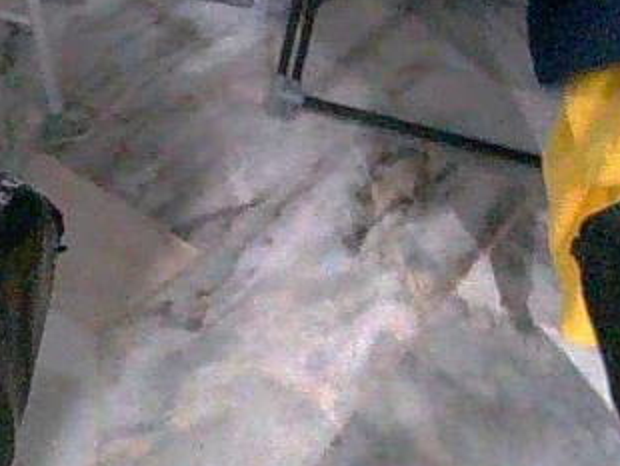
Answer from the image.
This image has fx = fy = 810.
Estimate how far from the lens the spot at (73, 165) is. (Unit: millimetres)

1093 millimetres

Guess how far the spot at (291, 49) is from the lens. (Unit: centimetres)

119.1 centimetres

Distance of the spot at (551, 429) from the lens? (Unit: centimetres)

91.0 centimetres

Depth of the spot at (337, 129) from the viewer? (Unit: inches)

49.2 inches

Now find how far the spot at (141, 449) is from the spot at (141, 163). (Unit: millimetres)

444 millimetres

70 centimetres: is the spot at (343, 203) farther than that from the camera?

yes

